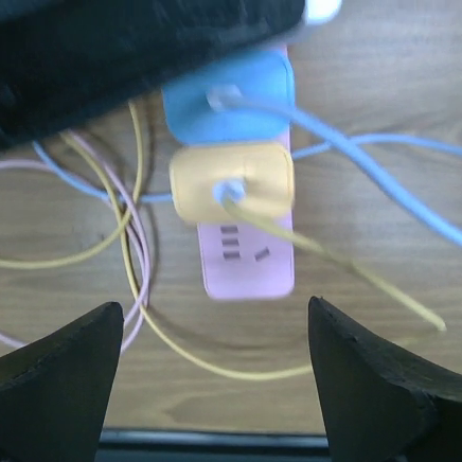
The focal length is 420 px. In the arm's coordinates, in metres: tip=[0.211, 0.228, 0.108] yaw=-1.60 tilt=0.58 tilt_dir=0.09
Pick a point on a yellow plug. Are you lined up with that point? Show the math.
Yellow plug: at (263, 164)
Going straight down, the gripper lands at: (226, 266)
Error right in the picture ~ 0.017 m
Error up in the picture ~ 0.051 m
Picture right, in the arm's axes = (cos(yaw), sin(yaw)) = (cos(-1.60), sin(-1.60)) = (-0.029, -1.000)
Picture up, in the arm's axes = (-sin(yaw), cos(yaw)) = (1.000, -0.029)
Move = error right * picture right + error up * picture up = 0.017 * (-0.029, -1.000) + 0.051 * (1.000, -0.029) = (0.051, -0.018) m
Goal = tip + move = (0.211, 0.228) + (0.051, -0.018) = (0.262, 0.210) m
Length of the move = sqrt(0.051**2 + (-0.018)**2) = 0.054 m
Lined up (within 0.02 m)? 0.054 >= 0.02, so no
